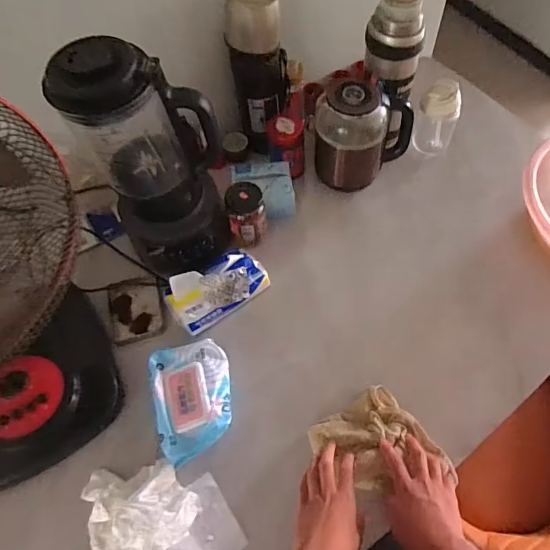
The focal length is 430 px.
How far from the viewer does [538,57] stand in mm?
2009

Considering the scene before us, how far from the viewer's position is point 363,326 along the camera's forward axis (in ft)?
2.66

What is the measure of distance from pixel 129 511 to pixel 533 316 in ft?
2.26

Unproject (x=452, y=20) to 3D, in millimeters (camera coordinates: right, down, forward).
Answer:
(945, -1350, 2147)

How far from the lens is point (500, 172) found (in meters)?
0.89

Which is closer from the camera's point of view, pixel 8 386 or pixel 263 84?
pixel 8 386

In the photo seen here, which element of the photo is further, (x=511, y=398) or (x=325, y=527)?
(x=511, y=398)

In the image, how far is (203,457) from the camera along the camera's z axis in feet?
2.25

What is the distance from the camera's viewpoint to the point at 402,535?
550mm

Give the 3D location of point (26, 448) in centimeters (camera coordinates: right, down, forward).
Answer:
(-34.7, 24.7, 68.9)

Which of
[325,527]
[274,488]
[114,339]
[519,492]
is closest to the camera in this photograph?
[325,527]

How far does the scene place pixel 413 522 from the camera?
535 millimetres

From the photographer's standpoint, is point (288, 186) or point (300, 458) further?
point (288, 186)

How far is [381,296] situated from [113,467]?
520 millimetres

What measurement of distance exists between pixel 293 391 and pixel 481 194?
0.56 metres

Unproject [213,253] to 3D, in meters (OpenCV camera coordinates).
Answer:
(-0.106, -0.039, 0.806)

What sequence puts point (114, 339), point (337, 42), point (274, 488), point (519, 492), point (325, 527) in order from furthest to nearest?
point (337, 42) → point (519, 492) → point (114, 339) → point (274, 488) → point (325, 527)

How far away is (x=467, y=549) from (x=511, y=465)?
0.52 m

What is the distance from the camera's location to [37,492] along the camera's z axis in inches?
26.97

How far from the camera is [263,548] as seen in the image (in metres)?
0.63

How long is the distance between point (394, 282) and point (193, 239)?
0.39 meters

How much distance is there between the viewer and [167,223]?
0.76 metres

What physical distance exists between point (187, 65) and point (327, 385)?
630 mm
